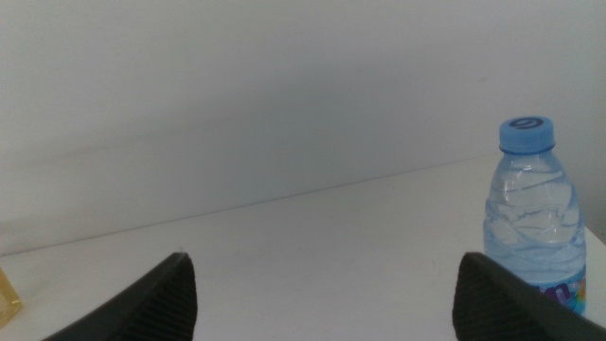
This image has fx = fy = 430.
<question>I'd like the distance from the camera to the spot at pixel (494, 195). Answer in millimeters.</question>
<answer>295mm</answer>
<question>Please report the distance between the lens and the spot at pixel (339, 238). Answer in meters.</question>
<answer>0.506m</answer>
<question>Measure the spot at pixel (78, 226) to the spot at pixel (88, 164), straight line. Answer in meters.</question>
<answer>0.116m</answer>
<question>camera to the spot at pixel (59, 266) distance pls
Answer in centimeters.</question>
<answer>62.7cm</answer>
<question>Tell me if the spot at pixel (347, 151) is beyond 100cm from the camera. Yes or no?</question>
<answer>No</answer>
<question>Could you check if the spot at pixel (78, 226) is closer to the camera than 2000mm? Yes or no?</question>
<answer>Yes</answer>
